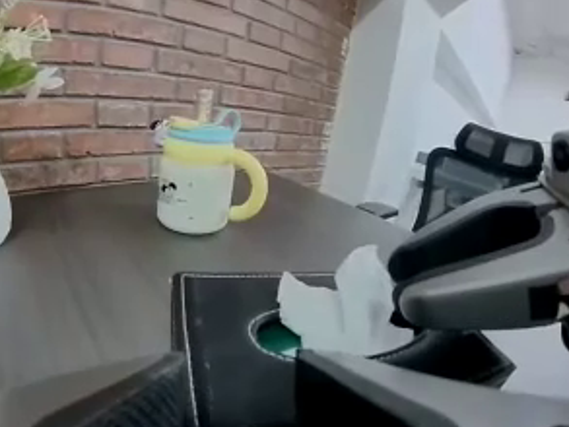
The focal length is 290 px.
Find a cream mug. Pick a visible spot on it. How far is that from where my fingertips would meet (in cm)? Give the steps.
Where the fingertips would meet: at (262, 349), depth ≈ 11.0 cm
Cream mug: at (199, 162), depth ≈ 40.9 cm
Forward = object depth - fingertip depth = 40.9 - 11.0 = 29.9 cm
Right of the fingertips ≈ -6.9 cm
Down from the fingertips ≈ -12.9 cm
Total distance = sqrt(forward^2 + right^2 + down^2) = sqrt(29.9^2 + (-6.9)^2 + (-12.9)^2) = 33.3 cm
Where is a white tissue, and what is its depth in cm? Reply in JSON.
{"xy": [346, 321], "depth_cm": 16.0}
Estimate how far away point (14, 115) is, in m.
0.432
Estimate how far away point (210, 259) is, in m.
0.395
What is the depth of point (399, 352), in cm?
15.1
